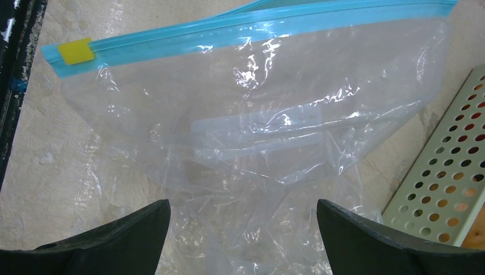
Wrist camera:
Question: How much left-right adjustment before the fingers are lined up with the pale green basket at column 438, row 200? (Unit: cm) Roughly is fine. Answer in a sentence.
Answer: The left-right offset of the pale green basket at column 438, row 200 with respect to the end effector is 17 centimetres to the right.

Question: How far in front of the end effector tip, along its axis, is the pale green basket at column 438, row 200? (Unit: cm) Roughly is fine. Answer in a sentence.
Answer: The gripper's remaining advance to be level with the pale green basket at column 438, row 200 is 4 centimetres.

